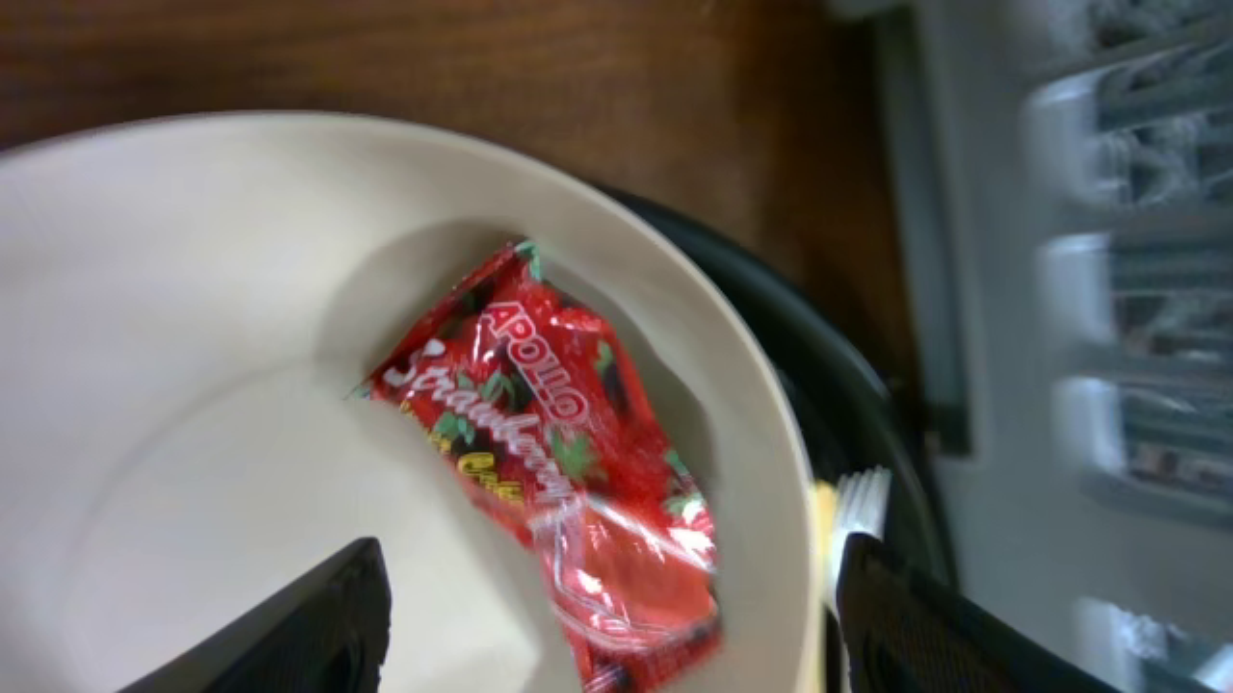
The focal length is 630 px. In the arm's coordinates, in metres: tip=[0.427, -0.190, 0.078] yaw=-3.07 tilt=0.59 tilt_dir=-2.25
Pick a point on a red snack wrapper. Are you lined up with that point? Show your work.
Red snack wrapper: pixel (507, 372)
Where the gripper would land: (522, 491)
Error right in the picture: about -0.002 m
Error up in the picture: about 0.026 m
Picture right, in the arm's axes = (cos(yaw), sin(yaw)) = (cos(-3.07), sin(-3.07)) = (-0.997, -0.072)
Picture up, in the arm's axes = (-sin(yaw), cos(yaw)) = (0.072, -0.997)
Move = error right * picture right + error up * picture up = -0.002 * (-0.997, -0.072) + 0.026 * (0.072, -0.997) = (0.004, -0.026) m
New position = tip + move = (0.427, -0.190) + (0.004, -0.026) = (0.431, -0.216) m
Distance to move = sqrt(0.004^2 + (-0.026)^2) = 0.026 m
Lined up (within 0.02 m)? 0.026 >= 0.02, so no
